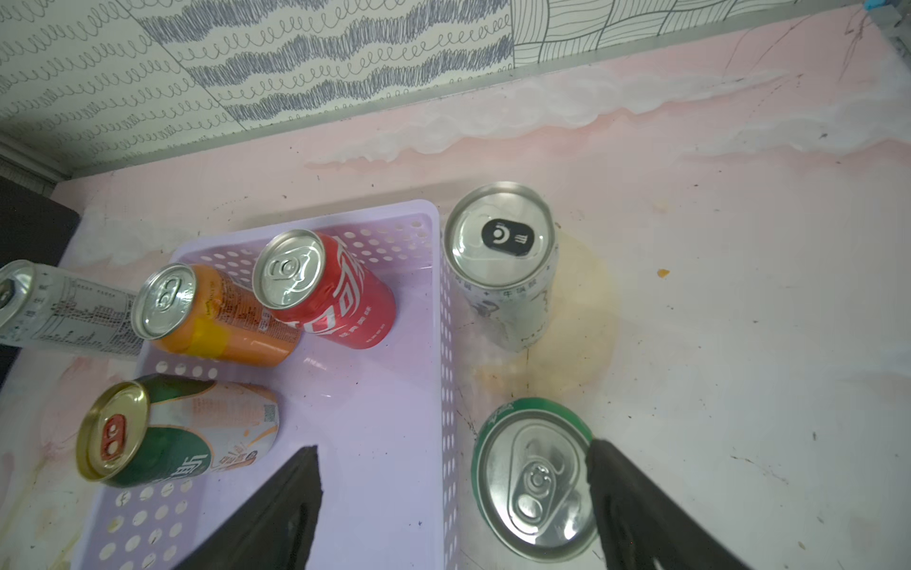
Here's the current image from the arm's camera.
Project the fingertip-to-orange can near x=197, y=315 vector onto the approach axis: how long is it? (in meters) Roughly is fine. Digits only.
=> 0.13
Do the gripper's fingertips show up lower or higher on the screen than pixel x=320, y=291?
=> lower
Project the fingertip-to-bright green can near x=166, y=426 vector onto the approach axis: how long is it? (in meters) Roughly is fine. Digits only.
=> 0.08
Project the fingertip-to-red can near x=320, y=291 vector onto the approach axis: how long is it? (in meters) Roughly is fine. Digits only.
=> 0.12
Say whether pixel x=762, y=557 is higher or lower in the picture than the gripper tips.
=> lower
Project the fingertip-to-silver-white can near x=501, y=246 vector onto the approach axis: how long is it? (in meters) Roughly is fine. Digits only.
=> 0.08
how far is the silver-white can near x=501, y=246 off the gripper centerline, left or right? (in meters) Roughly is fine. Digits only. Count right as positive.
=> +0.02
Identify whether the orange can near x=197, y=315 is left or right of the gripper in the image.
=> left
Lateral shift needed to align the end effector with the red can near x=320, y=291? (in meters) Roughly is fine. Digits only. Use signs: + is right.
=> -0.09
